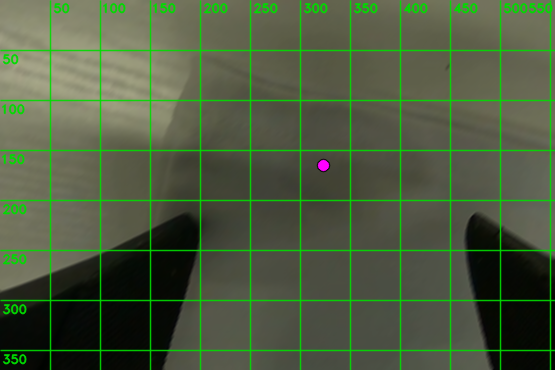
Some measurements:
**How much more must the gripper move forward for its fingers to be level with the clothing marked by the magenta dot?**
20 millimeters

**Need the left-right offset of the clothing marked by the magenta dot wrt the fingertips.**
2 millimeters to the left

